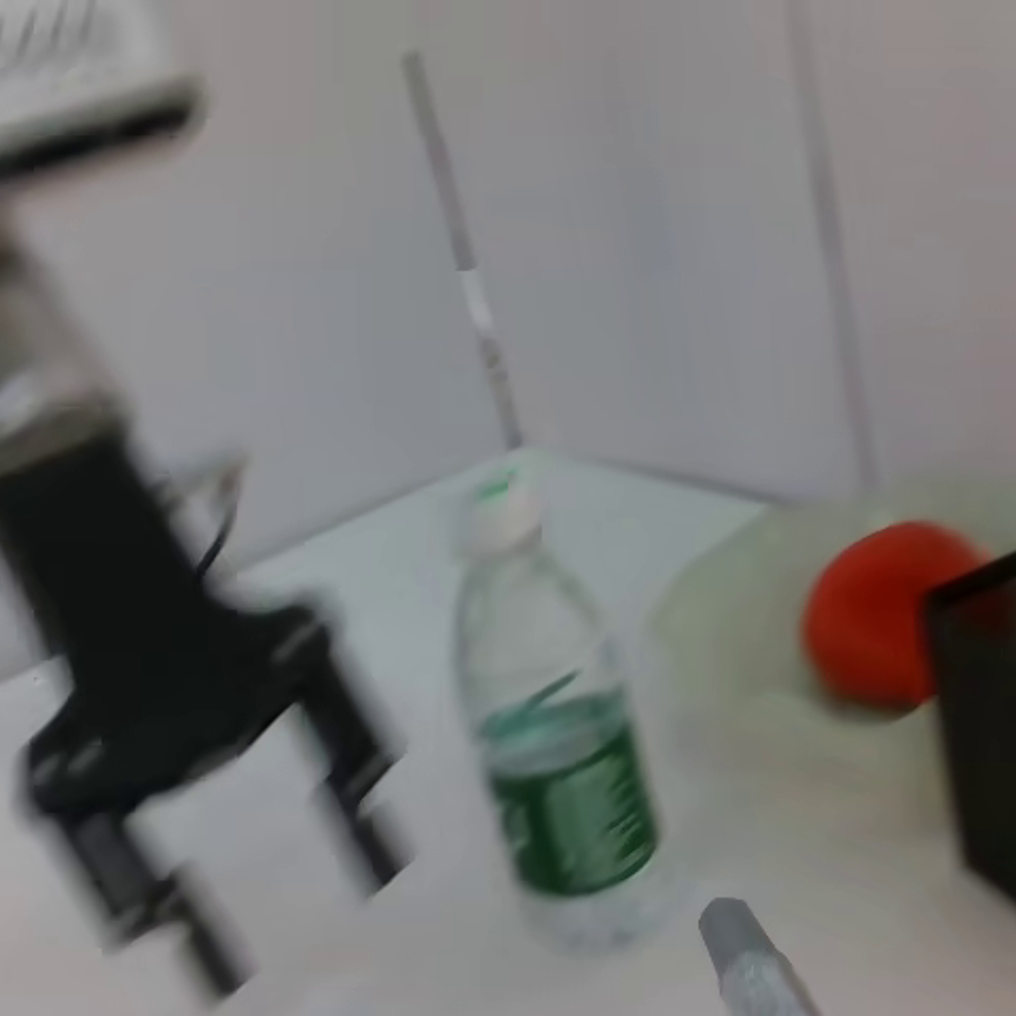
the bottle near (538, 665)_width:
5.7 centimetres
